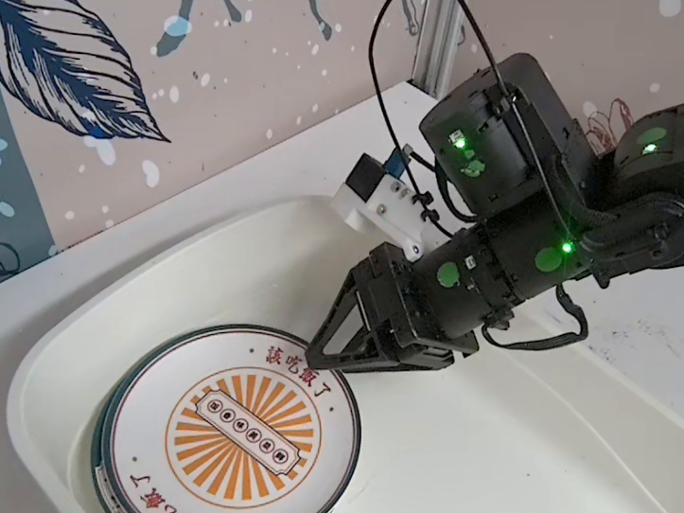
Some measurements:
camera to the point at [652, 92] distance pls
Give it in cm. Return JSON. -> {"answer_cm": 75.3}
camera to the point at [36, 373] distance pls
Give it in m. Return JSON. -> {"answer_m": 0.418}
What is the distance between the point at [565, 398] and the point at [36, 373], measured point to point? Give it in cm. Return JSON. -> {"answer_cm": 38.2}
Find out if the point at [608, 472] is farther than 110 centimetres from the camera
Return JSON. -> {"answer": false}
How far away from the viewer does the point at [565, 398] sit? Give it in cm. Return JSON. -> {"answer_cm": 48.7}
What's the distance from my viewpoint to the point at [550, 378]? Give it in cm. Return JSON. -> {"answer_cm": 49.0}
